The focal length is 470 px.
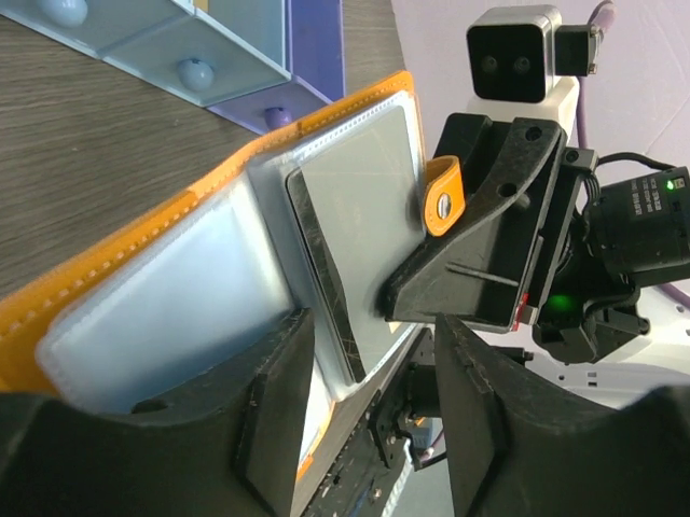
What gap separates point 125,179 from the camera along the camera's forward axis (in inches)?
10.71

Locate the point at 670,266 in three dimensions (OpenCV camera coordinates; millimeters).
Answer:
(199, 5, 269)

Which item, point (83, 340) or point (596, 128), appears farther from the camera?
point (596, 128)

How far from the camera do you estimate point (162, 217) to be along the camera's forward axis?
0.338 feet

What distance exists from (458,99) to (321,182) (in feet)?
2.039

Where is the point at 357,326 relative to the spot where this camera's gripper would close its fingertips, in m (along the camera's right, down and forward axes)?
(-0.004, 0.004, 0.005)

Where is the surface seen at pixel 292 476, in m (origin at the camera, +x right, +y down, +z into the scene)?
(-0.013, 0.054, 0.115)

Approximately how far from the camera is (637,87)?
23.05 inches

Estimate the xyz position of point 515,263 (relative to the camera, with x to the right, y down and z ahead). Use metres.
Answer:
(0.075, 0.002, 0.199)

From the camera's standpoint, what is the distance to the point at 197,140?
1.056 ft

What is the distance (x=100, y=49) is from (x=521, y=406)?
277 mm

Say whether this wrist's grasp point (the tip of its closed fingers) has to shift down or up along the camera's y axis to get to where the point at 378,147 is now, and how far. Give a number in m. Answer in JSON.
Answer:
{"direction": "up", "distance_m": 0.053}

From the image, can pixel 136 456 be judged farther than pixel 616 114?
No

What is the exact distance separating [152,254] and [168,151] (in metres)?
0.223

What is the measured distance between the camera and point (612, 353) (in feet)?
1.106

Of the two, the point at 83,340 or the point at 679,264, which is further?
the point at 679,264

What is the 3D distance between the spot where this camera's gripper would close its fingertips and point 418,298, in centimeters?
2.9

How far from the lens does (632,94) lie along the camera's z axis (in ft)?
1.939

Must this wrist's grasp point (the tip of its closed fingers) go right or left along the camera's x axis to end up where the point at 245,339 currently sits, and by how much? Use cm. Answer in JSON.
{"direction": "left", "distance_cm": 3.4}

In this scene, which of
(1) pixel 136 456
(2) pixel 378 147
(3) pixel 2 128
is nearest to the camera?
(1) pixel 136 456

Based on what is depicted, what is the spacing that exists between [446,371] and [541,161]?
12.3 centimetres

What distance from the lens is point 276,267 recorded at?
13.0 cm

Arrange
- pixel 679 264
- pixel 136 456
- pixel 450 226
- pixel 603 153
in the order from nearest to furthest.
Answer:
pixel 136 456
pixel 450 226
pixel 679 264
pixel 603 153

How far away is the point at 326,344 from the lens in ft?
0.487

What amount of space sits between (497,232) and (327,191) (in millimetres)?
102

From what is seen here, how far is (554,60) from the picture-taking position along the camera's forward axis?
0.223 metres

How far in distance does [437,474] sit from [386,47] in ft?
1.922
